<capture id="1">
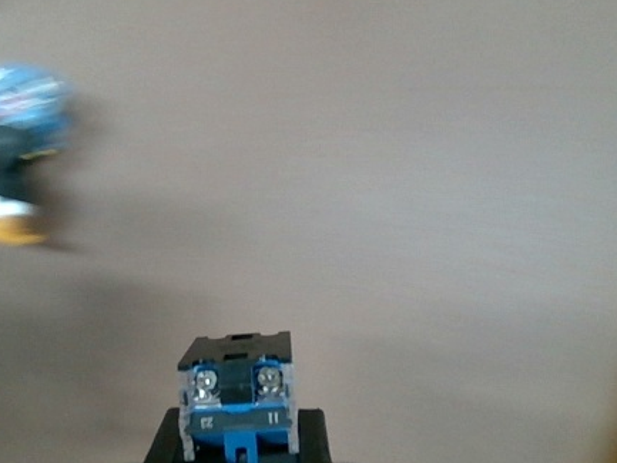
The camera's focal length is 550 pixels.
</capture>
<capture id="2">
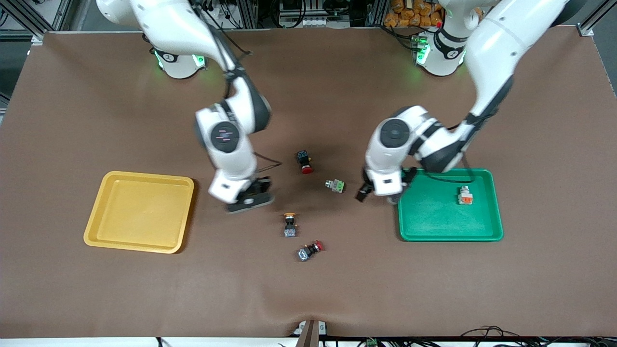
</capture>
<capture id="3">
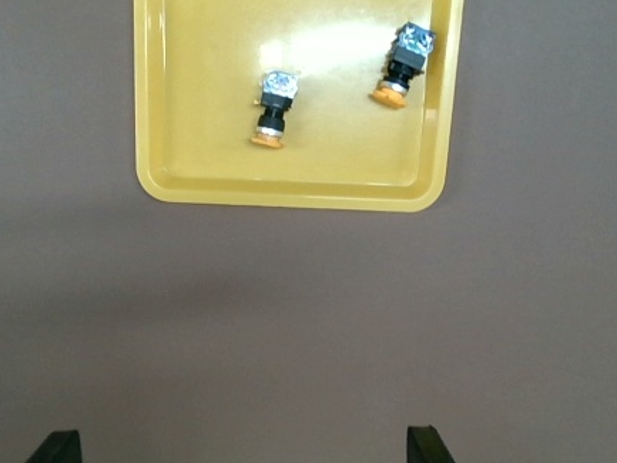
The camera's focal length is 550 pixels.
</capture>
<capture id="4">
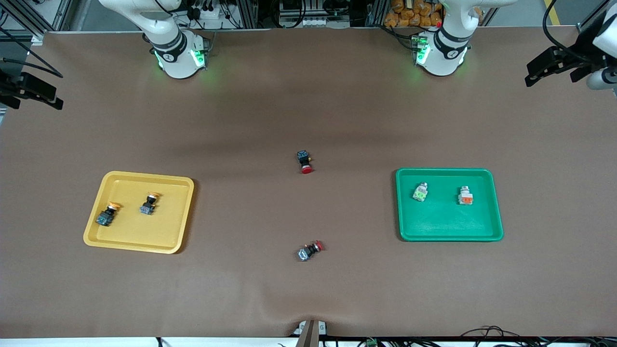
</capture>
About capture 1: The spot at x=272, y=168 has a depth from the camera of 27.6 cm.
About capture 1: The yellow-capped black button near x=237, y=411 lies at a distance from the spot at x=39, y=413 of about 18.3 cm.
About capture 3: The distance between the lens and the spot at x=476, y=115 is 60.7 cm.
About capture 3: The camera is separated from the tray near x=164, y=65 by 58.8 cm.
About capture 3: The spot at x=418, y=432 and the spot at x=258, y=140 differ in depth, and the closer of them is the spot at x=418, y=432.
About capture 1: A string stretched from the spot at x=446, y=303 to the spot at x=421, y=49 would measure 13.0 cm.
